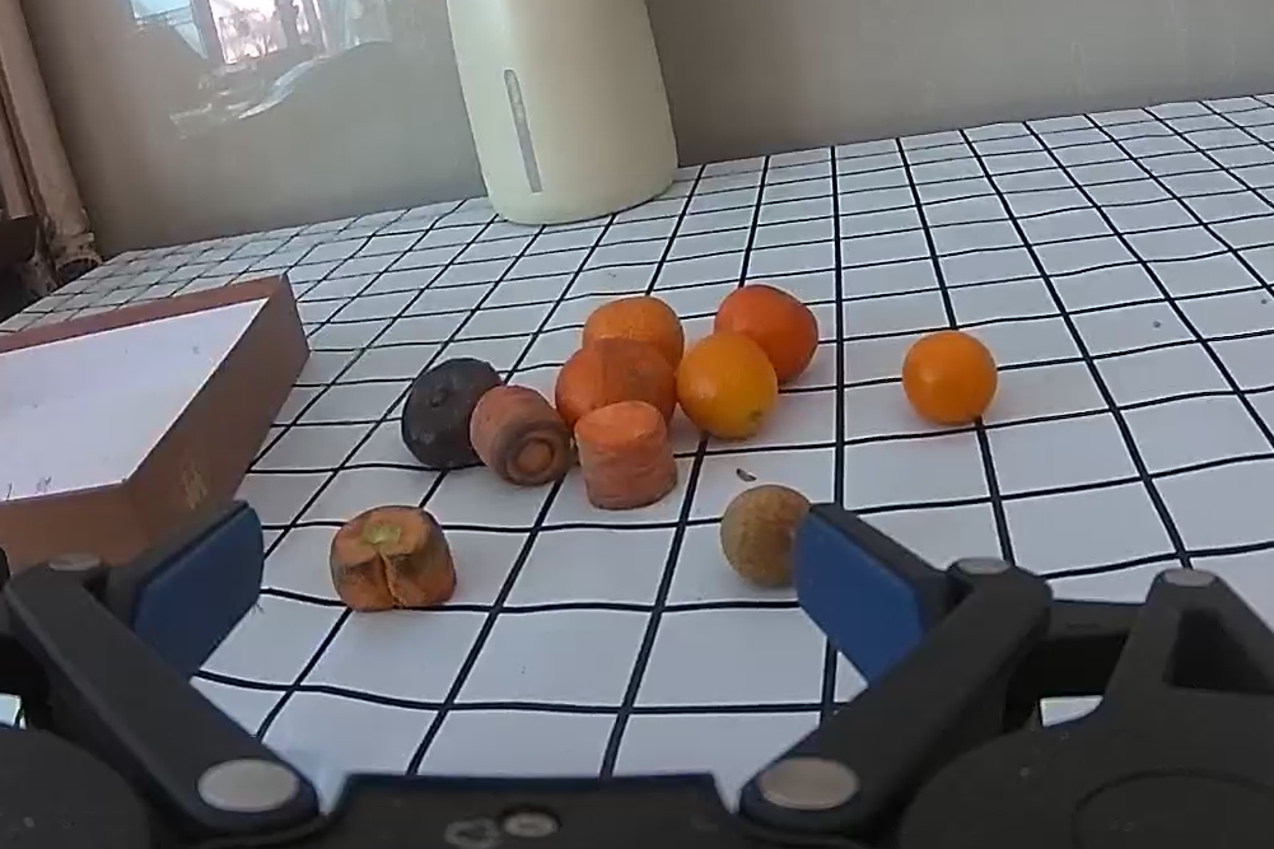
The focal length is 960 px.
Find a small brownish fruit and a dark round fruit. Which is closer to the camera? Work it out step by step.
Small brownish fruit: at (388, 560), depth ≈ 25.8 cm
Dark round fruit: at (444, 393), depth ≈ 34.3 cm
Comparison: 25.8 < 34.3
Closer: small brownish fruit
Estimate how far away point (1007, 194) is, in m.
0.477
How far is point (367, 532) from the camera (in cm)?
27.1
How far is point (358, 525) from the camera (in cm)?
27.6
